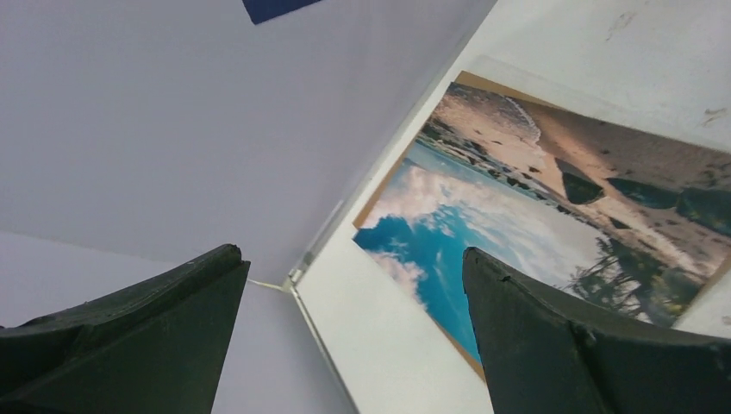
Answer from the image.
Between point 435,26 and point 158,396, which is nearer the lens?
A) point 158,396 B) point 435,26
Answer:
A
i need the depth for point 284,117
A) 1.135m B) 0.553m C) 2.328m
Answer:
B
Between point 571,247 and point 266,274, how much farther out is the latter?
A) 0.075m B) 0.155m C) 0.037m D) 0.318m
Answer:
D
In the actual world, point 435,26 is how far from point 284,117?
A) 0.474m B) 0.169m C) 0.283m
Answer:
C
